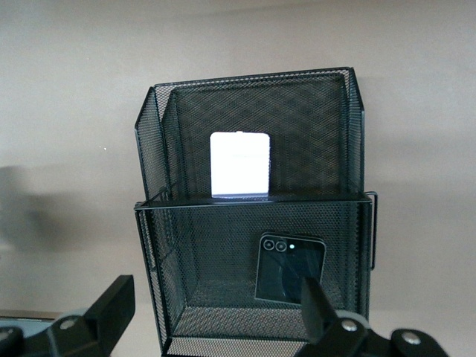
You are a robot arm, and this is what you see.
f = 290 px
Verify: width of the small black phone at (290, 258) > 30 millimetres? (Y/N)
Y
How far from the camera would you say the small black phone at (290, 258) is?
Somewhere near 31.5 centimetres.
